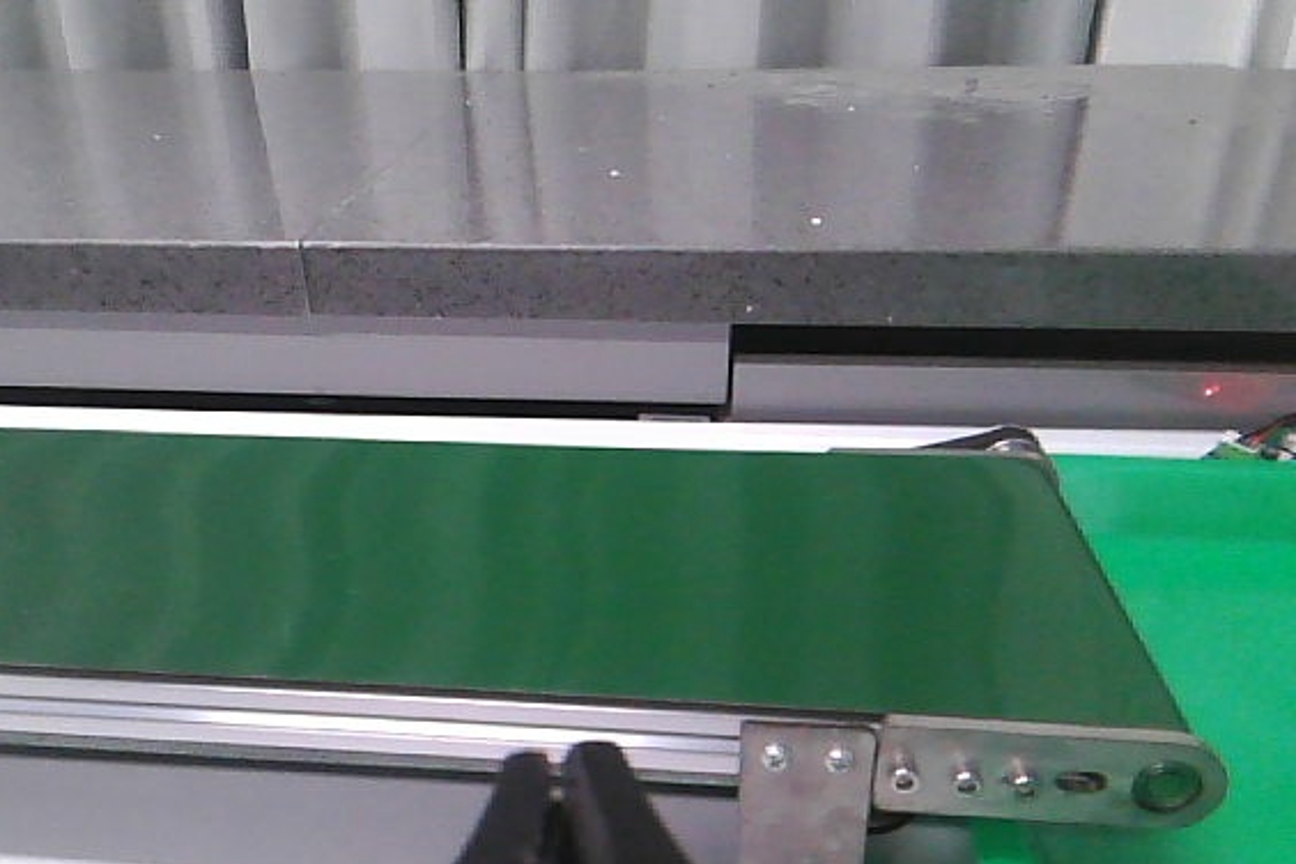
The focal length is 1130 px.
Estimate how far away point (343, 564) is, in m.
0.35
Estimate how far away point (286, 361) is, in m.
0.62
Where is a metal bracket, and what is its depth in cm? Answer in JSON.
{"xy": [803, 770], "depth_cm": 28.9}
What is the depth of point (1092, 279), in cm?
53.6
